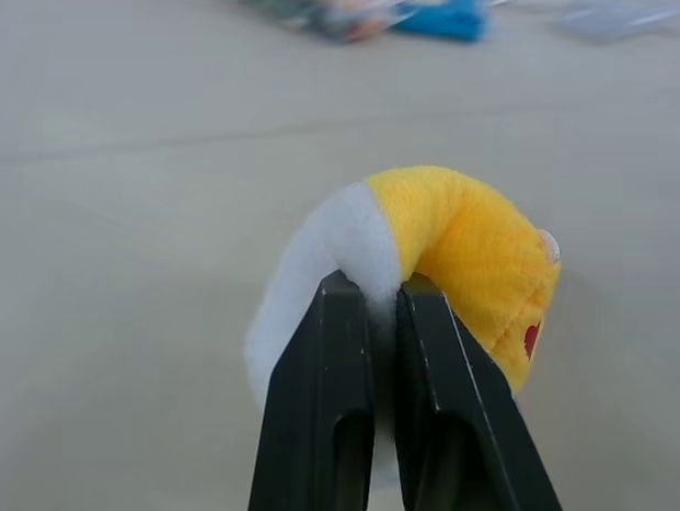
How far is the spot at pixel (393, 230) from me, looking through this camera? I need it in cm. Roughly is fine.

Around 9 cm

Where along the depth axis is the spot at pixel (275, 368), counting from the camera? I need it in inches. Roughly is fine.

Around 3 in

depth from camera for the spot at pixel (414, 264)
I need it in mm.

Around 91 mm

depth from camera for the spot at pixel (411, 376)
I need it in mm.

Around 65 mm

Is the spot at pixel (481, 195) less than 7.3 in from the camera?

Yes

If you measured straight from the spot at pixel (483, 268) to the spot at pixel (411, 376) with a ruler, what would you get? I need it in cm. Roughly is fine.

Around 5 cm

